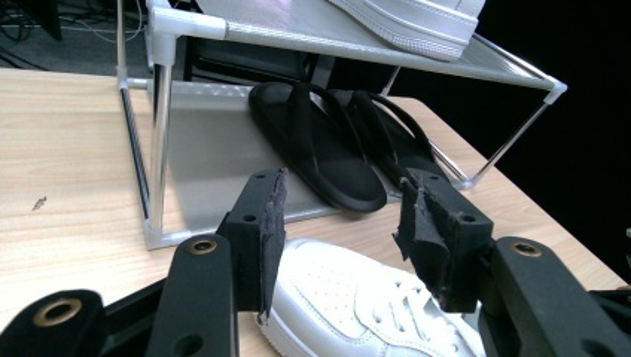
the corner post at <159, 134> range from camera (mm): 200
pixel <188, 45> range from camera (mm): 1078
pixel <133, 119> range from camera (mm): 373
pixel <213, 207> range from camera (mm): 321
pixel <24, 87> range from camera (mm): 366
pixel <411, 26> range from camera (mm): 257
